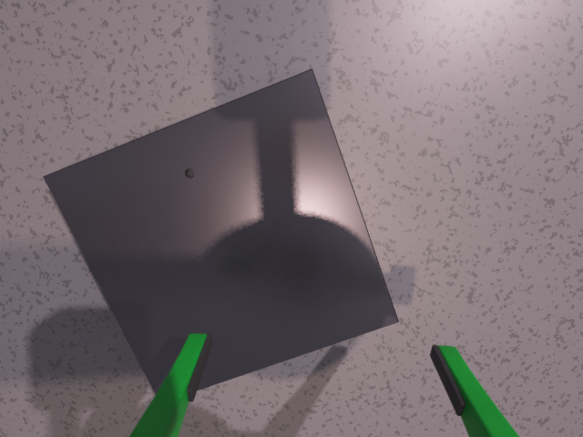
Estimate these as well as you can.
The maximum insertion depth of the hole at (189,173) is 0.003 m.
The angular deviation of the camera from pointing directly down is 11 deg.
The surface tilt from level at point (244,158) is 0 deg.
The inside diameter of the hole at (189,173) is 0.004 m.
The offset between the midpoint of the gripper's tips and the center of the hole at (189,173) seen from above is 0.078 m.
